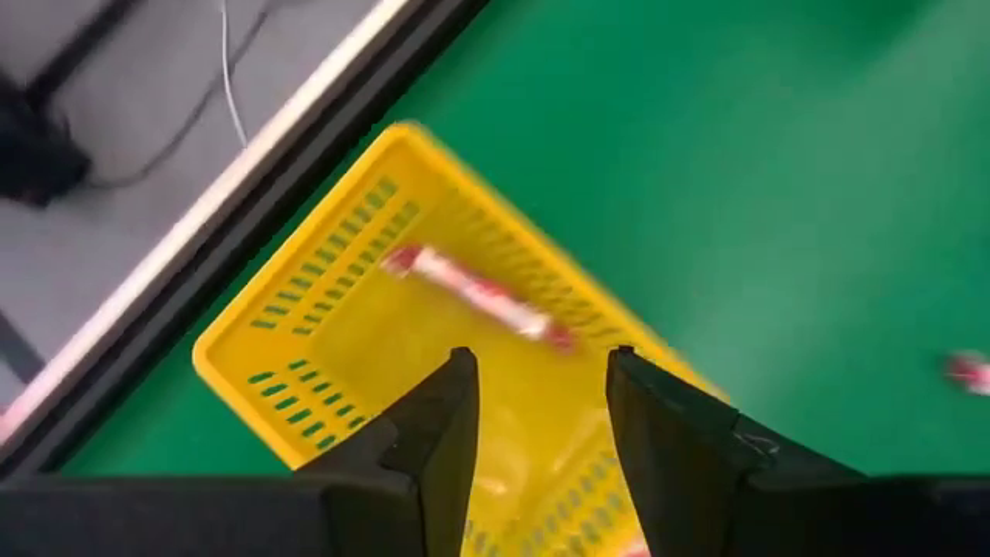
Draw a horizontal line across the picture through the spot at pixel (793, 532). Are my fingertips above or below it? above
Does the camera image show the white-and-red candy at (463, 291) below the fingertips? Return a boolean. false
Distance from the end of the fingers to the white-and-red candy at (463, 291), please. roughly 105 millimetres
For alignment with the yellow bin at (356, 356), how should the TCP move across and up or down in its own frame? left 74 millimetres, down 51 millimetres
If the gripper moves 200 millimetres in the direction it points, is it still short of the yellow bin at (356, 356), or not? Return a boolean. false
